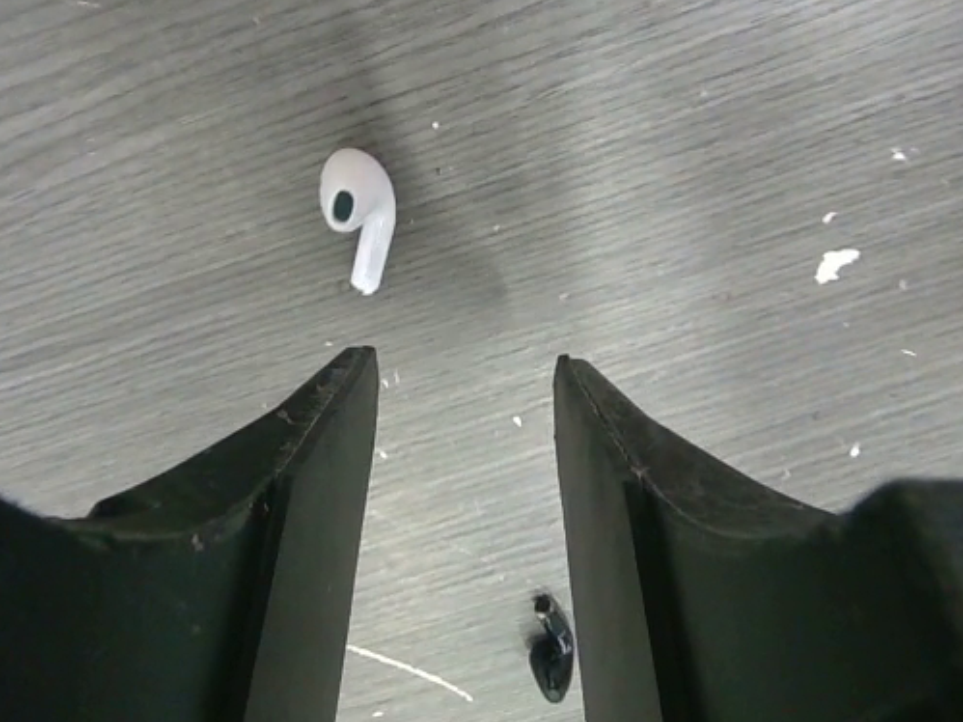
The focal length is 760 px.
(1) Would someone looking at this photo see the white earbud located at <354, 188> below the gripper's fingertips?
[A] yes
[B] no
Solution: B
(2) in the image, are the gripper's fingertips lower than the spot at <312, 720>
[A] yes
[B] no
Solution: B
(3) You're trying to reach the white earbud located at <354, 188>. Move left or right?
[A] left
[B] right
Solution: A
